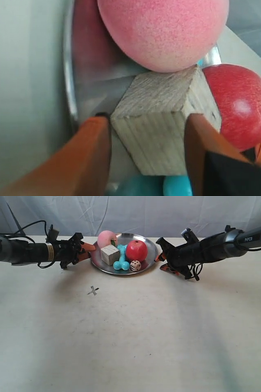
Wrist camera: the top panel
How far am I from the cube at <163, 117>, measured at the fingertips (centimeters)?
3.2 centimeters
